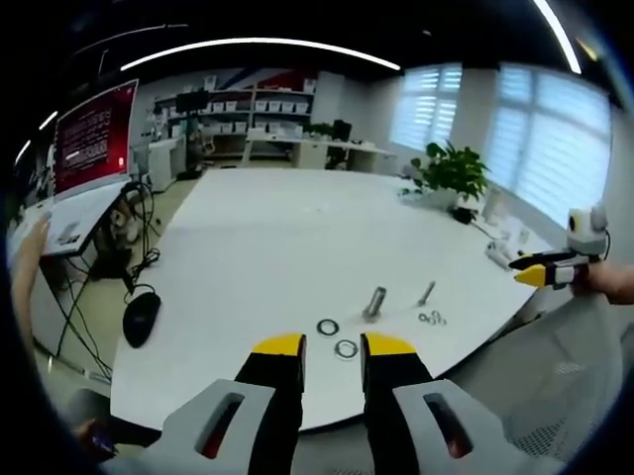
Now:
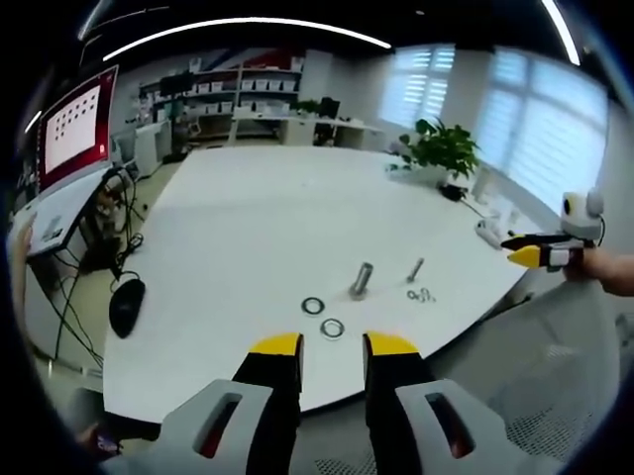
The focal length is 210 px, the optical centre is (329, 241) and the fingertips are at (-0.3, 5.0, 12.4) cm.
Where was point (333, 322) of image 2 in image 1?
[347, 343]
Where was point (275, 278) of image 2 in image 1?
[291, 299]
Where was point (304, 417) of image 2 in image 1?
[318, 432]
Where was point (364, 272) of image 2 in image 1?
[377, 296]
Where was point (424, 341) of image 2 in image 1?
[434, 362]
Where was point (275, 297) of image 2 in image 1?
[291, 317]
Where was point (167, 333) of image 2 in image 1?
[181, 346]
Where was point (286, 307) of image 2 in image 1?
[300, 325]
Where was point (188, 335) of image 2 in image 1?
[202, 349]
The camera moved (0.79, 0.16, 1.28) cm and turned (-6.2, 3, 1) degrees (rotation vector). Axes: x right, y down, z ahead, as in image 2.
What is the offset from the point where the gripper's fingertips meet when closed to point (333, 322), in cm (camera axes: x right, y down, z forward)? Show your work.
Match in image 1: (347, 343)
Lens distortion: small
With the camera's turn undone = (347, 343) rotated by (6.2, -3, -1) degrees = (337, 316)
Shift in y = 316 - 322 = -6 px, too small to triangulate
Estimated depth ≈ 30.0 cm
Right of the camera ≈ 0.7 cm
Down from the camera ≈ 12.3 cm
From the fingertips = (right, down, depth) - fingertips = (0.7, 12.3, 30.0) - (-0.3, 5.0, 12.4) = (1.0, 7.3, 17.6) cm
If I closed now, would that point be between the fingertips? no
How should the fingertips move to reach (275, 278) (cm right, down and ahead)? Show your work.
Match in image 1: (291, 299)
Lens distortion: small
With the camera's turn undone = (291, 299) rotated by (6.2, -3, -1) degrees = (281, 276)
Shift in x = 281 - 275 = 6 px, too small to triangulate
Estimated depth ≈ 34.9 cm
Right of the camera ≈ -9.2 cm
Down from the camera ≈ 6.5 cm
From the fingertips = (right, down, depth) - fingertips = (-9.2, 6.5, 34.9) - (-0.3, 5.0, 12.4) = (-8.9, 1.5, 22.5) cm
If I closed now, would that point be between the fingertips? no
